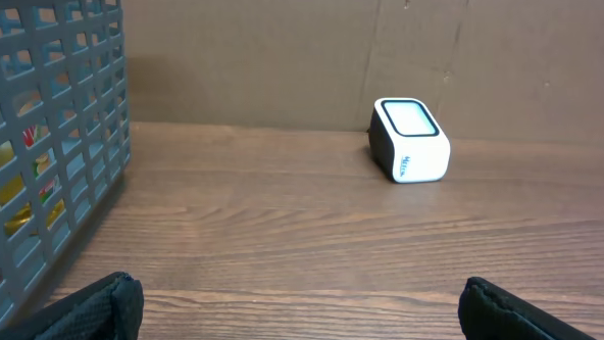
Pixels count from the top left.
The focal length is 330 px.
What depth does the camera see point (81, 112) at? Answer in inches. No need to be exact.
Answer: 10 in
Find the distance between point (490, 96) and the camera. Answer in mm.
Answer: 619 mm
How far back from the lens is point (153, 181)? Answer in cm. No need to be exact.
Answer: 43 cm
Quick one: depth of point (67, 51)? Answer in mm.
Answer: 239 mm
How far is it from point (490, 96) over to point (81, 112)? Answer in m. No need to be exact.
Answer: 0.64 m
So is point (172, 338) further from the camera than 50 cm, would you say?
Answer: no
